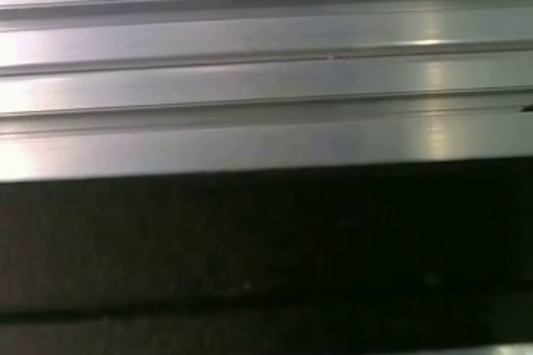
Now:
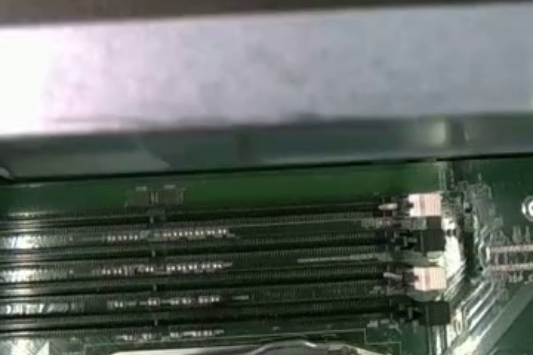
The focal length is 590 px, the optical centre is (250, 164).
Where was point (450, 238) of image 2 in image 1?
hidden
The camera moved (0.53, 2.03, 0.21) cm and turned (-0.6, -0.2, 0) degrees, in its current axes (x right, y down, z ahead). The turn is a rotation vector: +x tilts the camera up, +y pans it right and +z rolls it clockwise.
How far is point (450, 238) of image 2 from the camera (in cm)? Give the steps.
In image 1: hidden, so can't triangulate
Depth by eye: about 18.2 cm
